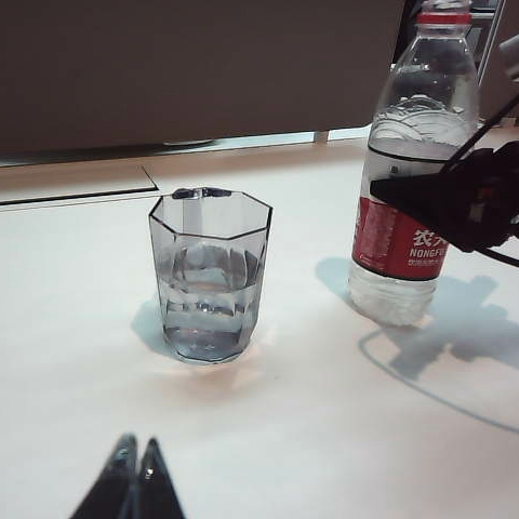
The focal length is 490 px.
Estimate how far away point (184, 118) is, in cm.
71.2
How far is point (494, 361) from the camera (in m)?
0.349
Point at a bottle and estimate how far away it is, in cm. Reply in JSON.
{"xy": [412, 119], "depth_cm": 31.7}
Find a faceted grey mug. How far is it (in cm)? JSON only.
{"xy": [209, 281], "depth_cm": 30.4}
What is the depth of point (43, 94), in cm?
63.9
